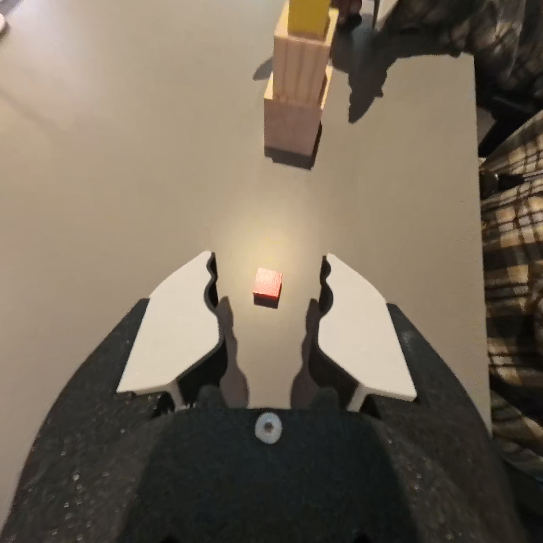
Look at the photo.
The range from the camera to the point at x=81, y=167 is 22.3 centimeters.
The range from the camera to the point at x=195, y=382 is 6.6 centimeters.
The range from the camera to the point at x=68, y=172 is 22.1 centimeters.
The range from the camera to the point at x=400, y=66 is 27.4 centimeters.
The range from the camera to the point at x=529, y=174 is 25.8 centimeters.
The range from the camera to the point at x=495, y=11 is 25.2 centimeters.
